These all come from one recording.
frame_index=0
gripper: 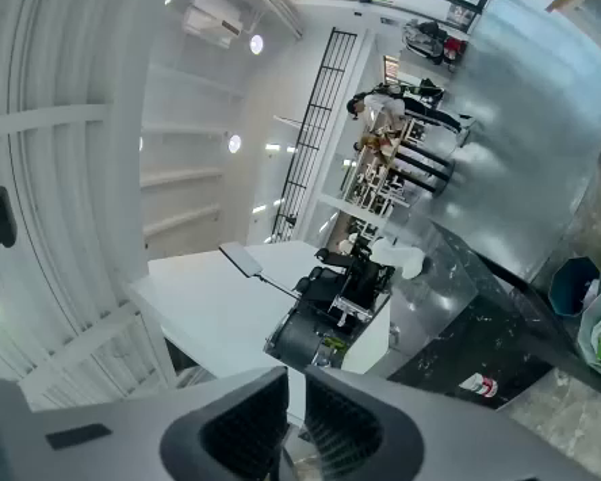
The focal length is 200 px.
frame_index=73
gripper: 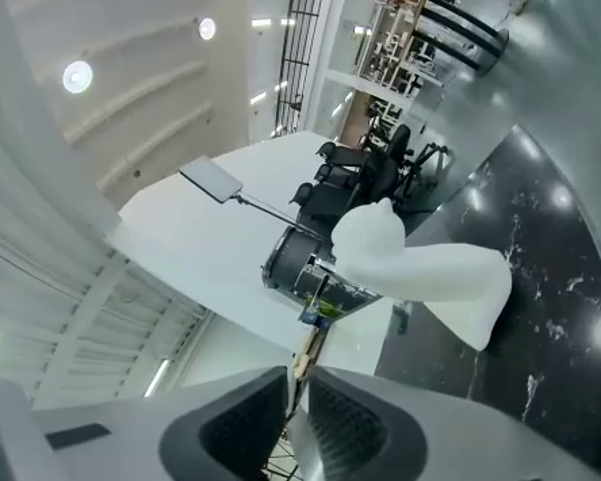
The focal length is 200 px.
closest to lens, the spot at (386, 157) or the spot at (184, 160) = spot at (386, 157)
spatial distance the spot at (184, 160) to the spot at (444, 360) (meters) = 7.97
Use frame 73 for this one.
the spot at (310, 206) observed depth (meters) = 2.02
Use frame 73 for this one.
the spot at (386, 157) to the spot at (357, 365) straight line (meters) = 1.90
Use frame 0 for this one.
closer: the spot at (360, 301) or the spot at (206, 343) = spot at (206, 343)
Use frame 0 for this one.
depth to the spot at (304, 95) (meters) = 6.14
